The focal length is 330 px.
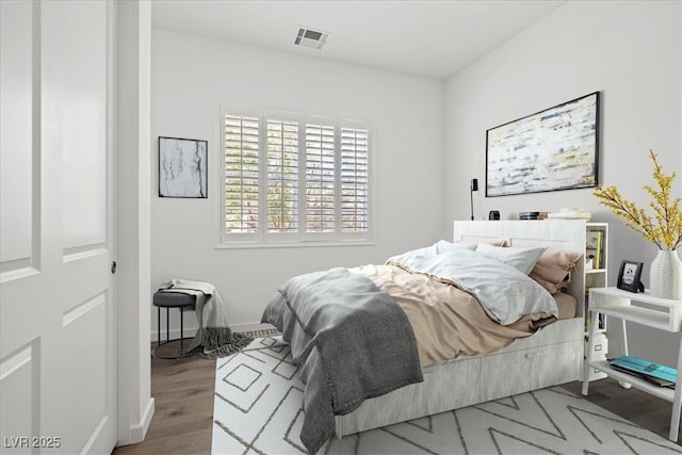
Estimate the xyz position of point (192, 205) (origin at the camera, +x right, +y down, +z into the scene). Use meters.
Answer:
(-1.57, -0.24, 3.51)

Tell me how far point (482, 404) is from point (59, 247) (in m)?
2.34

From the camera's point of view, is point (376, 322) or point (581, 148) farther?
point (581, 148)

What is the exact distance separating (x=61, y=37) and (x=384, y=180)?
3568mm

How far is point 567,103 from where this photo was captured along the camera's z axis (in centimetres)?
299

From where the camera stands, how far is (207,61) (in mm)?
3578

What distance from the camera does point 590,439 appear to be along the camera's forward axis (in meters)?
1.75

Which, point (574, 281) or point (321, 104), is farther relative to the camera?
point (321, 104)

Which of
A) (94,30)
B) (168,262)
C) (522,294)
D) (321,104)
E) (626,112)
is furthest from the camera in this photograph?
(321,104)

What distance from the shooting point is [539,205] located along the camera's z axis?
128 inches

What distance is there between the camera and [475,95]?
13.4ft

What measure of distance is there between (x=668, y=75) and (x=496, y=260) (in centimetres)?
173

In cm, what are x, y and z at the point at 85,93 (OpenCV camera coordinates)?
(-105, -55, 137)

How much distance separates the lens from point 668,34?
91.0 inches

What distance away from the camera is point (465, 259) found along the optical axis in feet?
8.47

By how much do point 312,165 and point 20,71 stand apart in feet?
10.4

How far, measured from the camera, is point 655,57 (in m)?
2.38

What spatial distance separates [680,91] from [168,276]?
4475mm

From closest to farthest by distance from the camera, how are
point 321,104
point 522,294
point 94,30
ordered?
point 94,30 < point 522,294 < point 321,104

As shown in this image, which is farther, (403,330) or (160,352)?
(160,352)

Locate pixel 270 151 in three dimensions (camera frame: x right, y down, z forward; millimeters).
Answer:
(-818, -873, 3842)

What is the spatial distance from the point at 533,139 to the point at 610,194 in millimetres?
1300

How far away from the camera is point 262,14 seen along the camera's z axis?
3.19m
